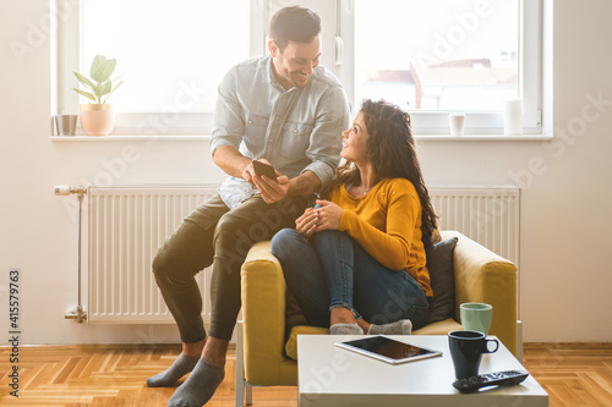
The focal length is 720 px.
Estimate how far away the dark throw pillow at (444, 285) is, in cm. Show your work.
Edge pixels: (442, 240), (439, 321)
True span ≈ 25.1 cm
Apparent span = √((442 − 439)² + (321 − 240)²) = 81 px
Distance from the camera = focal length × true span / apparent span = 720 × 25.1 / 81 = 223.1 cm
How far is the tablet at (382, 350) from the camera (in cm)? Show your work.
Edge pixels: (335, 344), (442, 355)
True span ≈ 23.2 cm
Apparent span = √((442 − 335)² + (355 − 344)²) = 108 px
Distance from the camera = focal length × true span / apparent span = 720 × 23.2 / 108 = 154.7 cm
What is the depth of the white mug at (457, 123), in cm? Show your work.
Edge pixels: (456, 113), (456, 136)
True span ≈ 10.1 cm
Apparent span = 136 − 113 = 23 px
Distance from the camera = focal length × true span / apparent span = 720 × 10.1 / 23 = 316.2 cm
